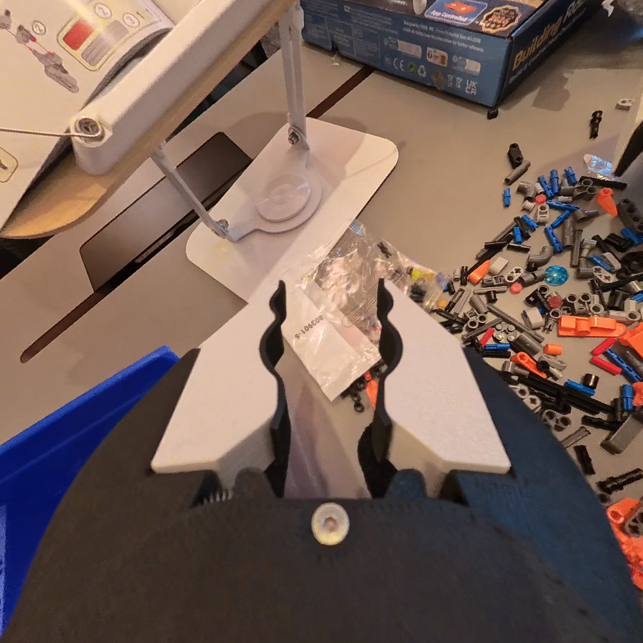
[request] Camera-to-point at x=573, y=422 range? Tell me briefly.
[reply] Depth: 0.190 m.
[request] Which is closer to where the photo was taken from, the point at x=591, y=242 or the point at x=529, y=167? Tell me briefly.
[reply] The point at x=591, y=242 sits closer.
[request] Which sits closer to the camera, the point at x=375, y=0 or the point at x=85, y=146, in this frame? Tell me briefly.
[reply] I'd say the point at x=85, y=146.
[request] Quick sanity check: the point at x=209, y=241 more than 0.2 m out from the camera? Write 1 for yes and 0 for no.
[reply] 1
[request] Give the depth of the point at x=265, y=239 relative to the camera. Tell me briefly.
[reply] I'd say 0.322 m.
